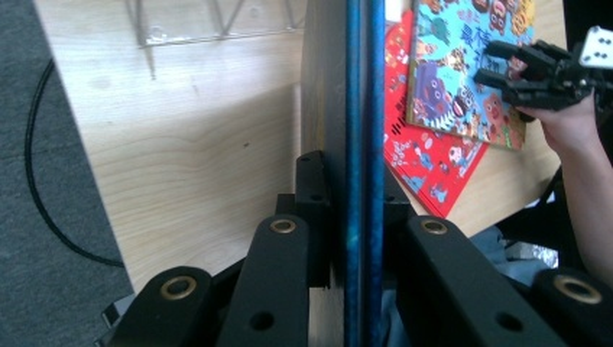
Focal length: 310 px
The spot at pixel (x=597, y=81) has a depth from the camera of 38.5 centimetres.
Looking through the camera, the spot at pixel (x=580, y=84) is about 39.1 centimetres away.
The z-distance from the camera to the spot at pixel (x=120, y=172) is 28.6 centimetres.
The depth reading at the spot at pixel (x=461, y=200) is 48.8 centimetres.
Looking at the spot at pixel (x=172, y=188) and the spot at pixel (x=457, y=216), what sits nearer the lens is the spot at pixel (x=172, y=188).
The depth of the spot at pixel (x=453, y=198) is 46.2 centimetres.
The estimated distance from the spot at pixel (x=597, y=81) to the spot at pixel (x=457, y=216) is 24.1 centimetres.
